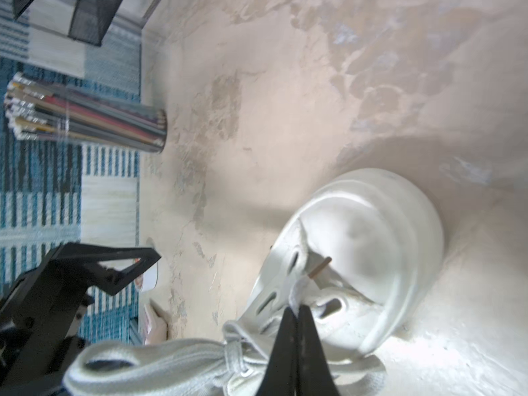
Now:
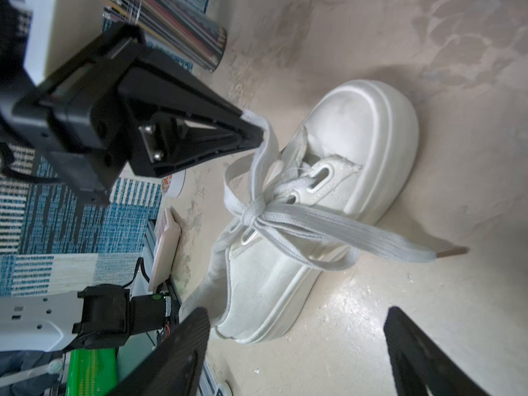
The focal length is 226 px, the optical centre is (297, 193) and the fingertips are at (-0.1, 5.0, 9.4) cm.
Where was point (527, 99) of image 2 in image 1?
[449, 137]
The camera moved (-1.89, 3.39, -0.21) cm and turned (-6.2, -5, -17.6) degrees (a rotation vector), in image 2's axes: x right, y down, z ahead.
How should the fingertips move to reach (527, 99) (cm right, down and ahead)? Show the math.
Match in image 1: (449, 137)
Lens distortion: small
Without the rotation = (449, 137) rotated by (6.2, 5, 17.6) degrees = (498, 163)
Parallax in y = 163 - 99 = 64 px
Pixels from centre = 163 - 193 = -30 px
Depth = (focal length * move down - pixels from centre * move ahead) / parallax = (226 * 3.39 - (-30) * (-0.21)) / 64 = (766.14 - 6.3) / 64 = 759.84 / 64 = 11.9 cm
Right of the camera ≈ 12.2 cm
Down from the camera ≈ -4.7 cm
Offset = (right, down, depth) - fingertips = (12.2, -4.7, 11.9) - (-0.1, 5.0, 9.4) = (12.3, -9.7, 2.5) cm
Between the fingers? no
